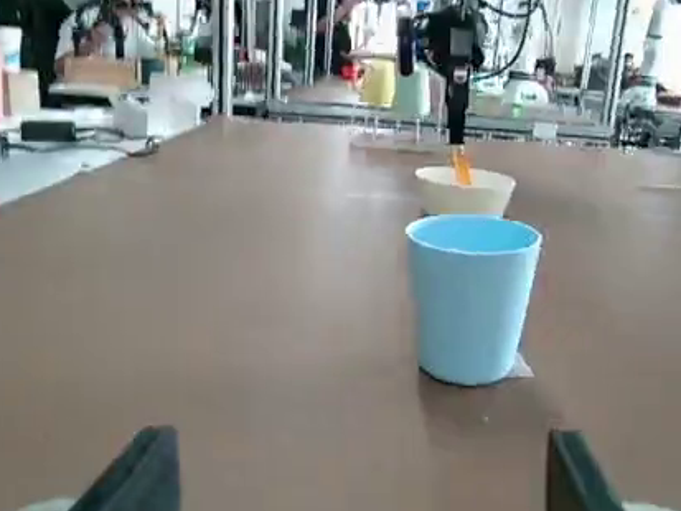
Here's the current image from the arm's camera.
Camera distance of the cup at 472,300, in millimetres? Around 340 mm.
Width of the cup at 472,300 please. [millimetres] Something like 65 mm.
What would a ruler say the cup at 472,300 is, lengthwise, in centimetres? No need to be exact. It's 11 cm long.
